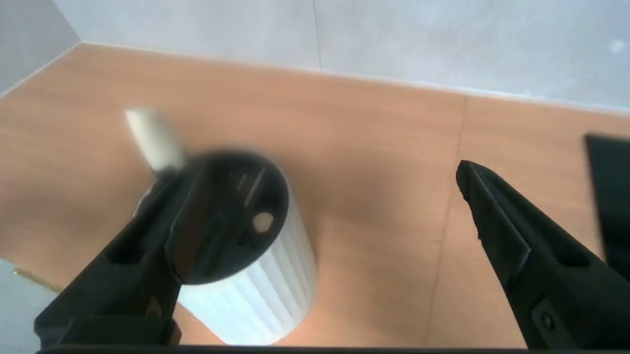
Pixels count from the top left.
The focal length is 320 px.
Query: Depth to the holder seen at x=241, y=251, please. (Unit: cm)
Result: I'd estimate 27.8 centimeters.
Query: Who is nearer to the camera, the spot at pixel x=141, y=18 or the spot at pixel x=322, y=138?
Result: The spot at pixel x=322, y=138 is in front.
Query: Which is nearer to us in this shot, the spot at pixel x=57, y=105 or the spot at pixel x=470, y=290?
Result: That would be the spot at pixel x=470, y=290.
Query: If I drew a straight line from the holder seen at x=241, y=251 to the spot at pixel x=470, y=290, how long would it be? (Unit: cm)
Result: 32.9 centimeters or so.
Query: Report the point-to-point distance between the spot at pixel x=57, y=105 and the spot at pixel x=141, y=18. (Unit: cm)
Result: approx 32.7 centimeters
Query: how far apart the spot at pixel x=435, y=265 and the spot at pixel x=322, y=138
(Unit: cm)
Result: The distance is about 32.7 centimeters.
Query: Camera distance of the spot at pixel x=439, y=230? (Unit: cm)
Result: It's 49.9 centimeters away.
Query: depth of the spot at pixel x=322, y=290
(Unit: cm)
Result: Estimated at 45.2 centimeters.
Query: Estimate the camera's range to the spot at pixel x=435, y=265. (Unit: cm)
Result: About 46.3 centimeters.
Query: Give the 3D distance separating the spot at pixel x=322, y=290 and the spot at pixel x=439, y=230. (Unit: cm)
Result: The distance is about 20.4 centimeters.
